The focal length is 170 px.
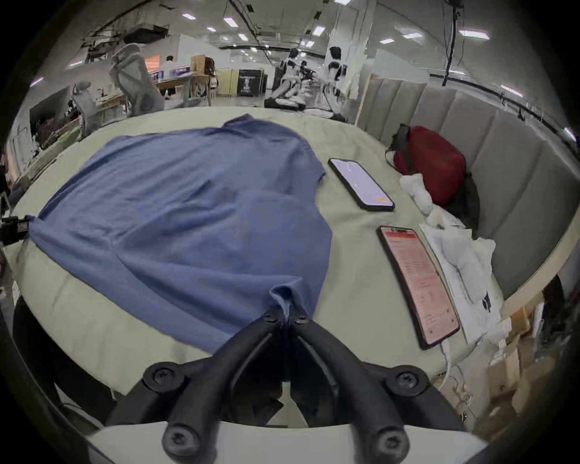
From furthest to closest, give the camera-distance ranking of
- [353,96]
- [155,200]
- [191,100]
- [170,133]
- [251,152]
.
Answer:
[353,96] > [191,100] > [170,133] > [251,152] > [155,200]

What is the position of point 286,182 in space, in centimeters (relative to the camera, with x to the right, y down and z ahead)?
(-0.5, -7.1, 23.6)

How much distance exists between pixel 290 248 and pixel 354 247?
0.255 feet

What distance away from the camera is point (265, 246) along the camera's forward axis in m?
0.150

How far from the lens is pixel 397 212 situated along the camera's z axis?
0.259 metres

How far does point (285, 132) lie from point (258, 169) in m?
0.208

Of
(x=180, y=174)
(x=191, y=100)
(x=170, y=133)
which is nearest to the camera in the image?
(x=180, y=174)

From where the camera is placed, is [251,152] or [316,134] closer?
[251,152]

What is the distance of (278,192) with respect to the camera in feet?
0.695

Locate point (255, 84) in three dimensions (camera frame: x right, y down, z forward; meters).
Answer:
(-1.482, -6.337, 5.511)

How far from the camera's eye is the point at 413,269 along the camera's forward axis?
16.9cm

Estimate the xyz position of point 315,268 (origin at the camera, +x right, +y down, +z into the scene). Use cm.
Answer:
(2.4, 3.3, 15.6)

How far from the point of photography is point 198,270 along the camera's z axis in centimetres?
12.4

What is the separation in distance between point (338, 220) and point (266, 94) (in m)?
8.529

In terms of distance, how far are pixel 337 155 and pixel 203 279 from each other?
392 mm

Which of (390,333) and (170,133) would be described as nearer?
(390,333)

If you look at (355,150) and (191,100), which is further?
(191,100)

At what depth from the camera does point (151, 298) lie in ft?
0.340

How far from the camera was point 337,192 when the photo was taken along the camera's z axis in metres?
0.262

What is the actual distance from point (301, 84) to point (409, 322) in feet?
13.370

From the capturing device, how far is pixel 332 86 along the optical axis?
78.96 inches

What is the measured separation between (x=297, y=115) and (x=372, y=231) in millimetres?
810

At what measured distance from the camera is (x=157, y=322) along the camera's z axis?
0.307ft
